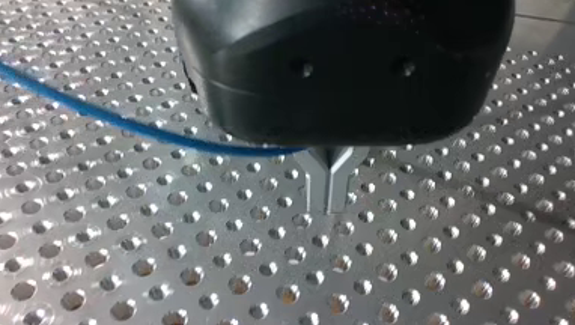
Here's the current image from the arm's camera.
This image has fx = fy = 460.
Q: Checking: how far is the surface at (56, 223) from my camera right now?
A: Around 0.204 m
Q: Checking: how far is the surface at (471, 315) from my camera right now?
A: Around 0.185 m
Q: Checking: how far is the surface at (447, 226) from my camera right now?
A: Around 0.219 m
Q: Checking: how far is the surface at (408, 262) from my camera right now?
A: Around 0.206 m
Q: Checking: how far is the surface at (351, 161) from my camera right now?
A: Around 0.149 m
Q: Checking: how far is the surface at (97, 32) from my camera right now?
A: Around 0.327 m
